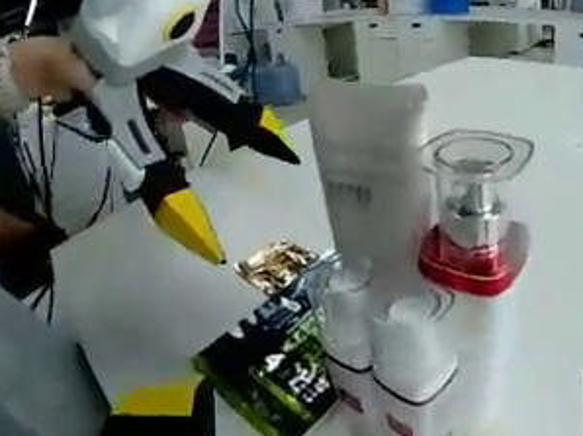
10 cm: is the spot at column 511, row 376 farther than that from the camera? Yep
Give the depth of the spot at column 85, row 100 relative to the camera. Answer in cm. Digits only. 23.5
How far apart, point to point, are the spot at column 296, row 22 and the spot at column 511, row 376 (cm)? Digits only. 347.4
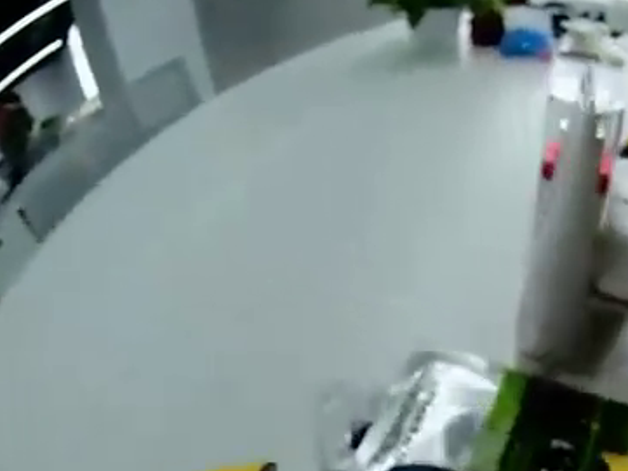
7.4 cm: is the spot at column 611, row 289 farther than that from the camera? Yep
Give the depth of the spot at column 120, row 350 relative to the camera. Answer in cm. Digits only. 34.2
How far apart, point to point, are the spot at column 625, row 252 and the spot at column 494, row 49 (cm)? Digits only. 92.6
